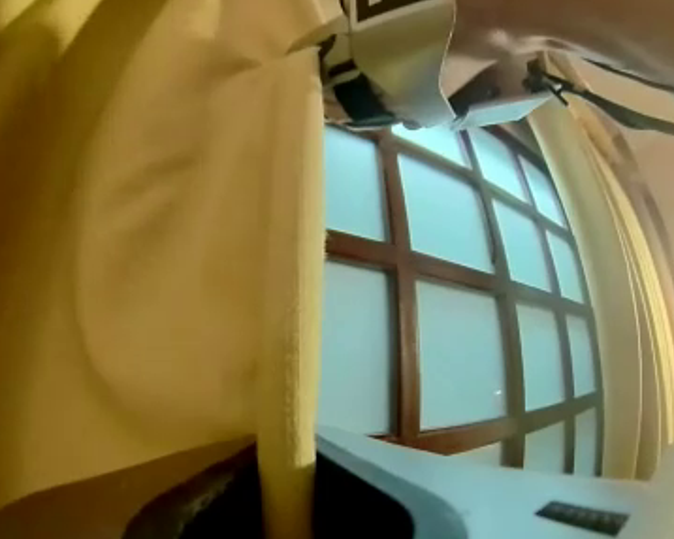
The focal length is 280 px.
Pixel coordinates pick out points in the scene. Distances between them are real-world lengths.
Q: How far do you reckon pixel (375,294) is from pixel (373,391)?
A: 12.7 cm
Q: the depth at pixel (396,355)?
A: 37.1 cm
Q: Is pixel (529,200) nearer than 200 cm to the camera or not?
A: yep
